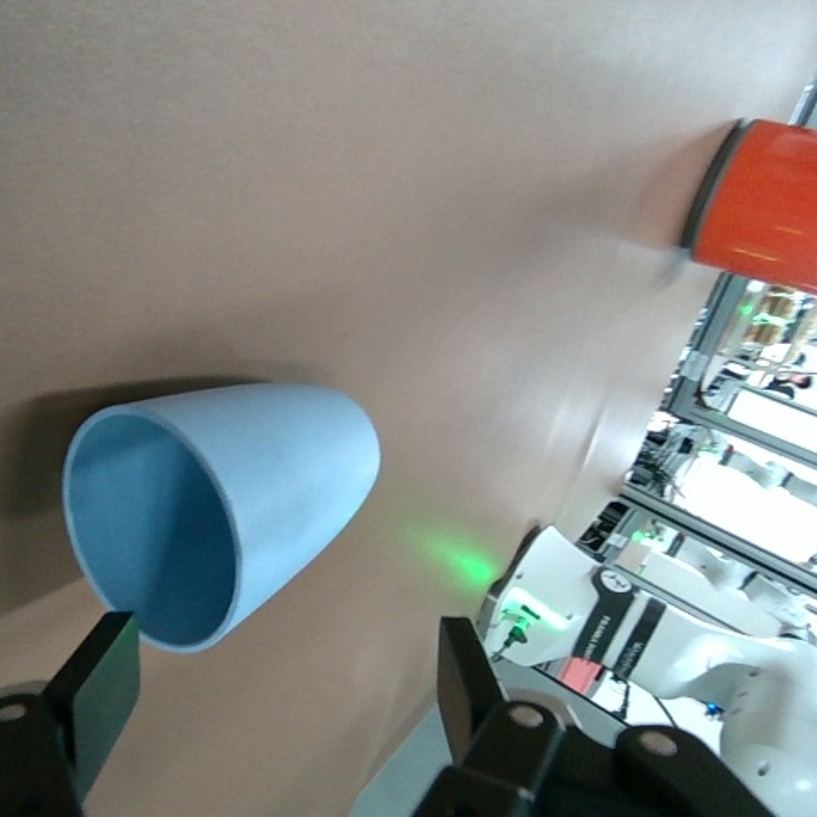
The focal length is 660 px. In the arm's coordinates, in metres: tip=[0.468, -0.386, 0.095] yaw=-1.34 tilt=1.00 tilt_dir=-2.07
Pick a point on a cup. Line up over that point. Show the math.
Cup: pixel (167, 472)
Where the gripper would land: (93, 507)
Error right in the picture ≈ 0.028 m
Error up in the picture ≈ -0.006 m (measured in the arm's xy plane; from this camera angle, the point appears above the landing spot)
Picture right, in the arm's axes = (cos(yaw), sin(yaw)) = (cos(-1.34), sin(-1.34)) = (0.229, -0.973)
Picture up, in the arm's axes = (-sin(yaw), cos(yaw)) = (0.973, 0.229)
Move = error right · picture right + error up · picture up = 0.028 · (0.229, -0.973) + (-0.006) · (0.973, 0.229) = (0.001, -0.029) m
New position = tip + move = (0.468, -0.386) + (0.001, -0.029) = (0.469, -0.415) m
Distance to move = √(0.001² + (-0.029)²) = 0.029 m
Lined up already (within 0.02 m)? 0.029 ≥ 0.02, so no
